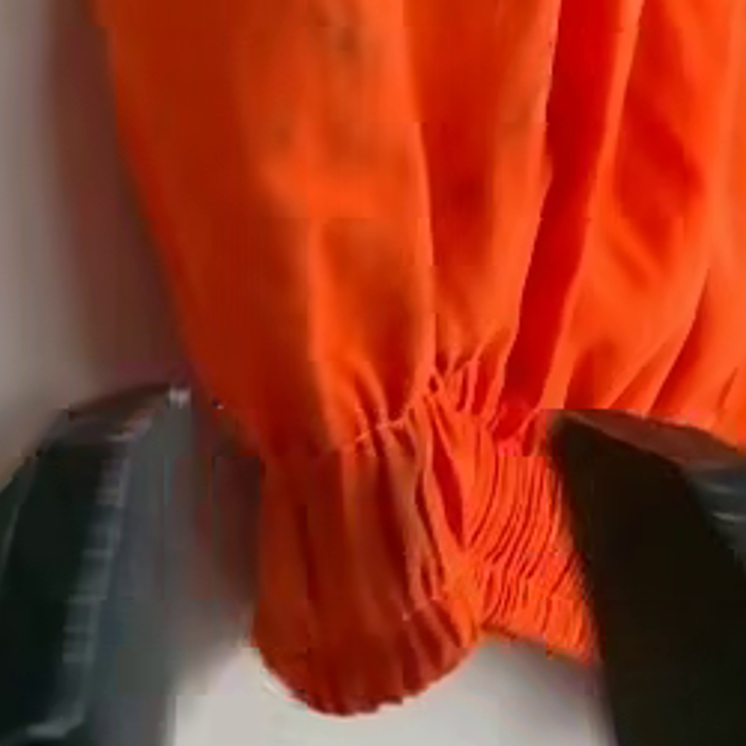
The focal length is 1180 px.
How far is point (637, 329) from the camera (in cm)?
15.1
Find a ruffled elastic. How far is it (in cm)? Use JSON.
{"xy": [410, 541], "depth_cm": 11.1}
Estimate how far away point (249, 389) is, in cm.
11.0
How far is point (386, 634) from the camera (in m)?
0.111
